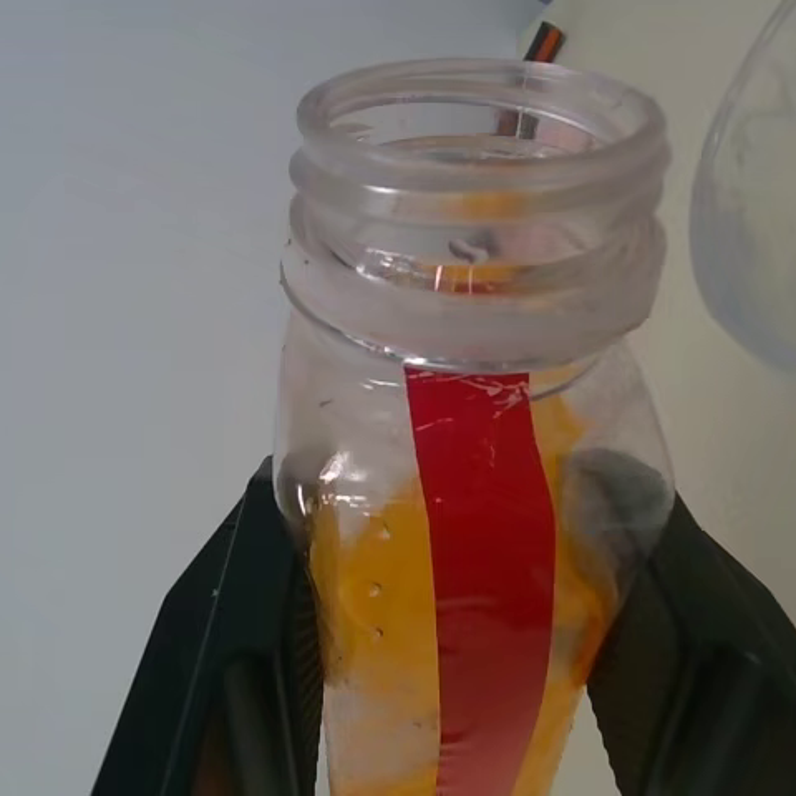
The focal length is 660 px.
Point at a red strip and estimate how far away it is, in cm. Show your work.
Position in the image: (488, 498)
Endpoints: (434, 583), (552, 574)
Apparent span = sqrt((552 - 434)**2 + (583 - 574)**2) = 118 px
True span ~ 1.1 cm
Depth = focal length * true span / apparent span = 660 * 1.1 / 118 = 6.2 cm
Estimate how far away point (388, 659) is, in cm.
6.7
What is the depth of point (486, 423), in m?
0.07
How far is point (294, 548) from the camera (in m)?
0.07
